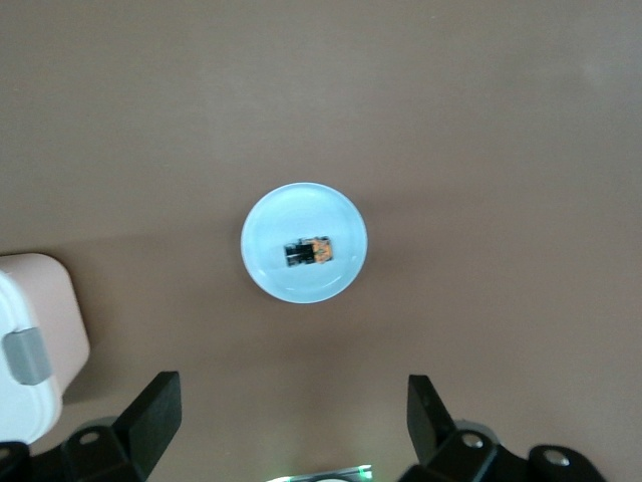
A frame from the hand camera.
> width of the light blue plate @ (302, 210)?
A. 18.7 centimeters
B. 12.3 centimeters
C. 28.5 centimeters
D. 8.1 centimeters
A.
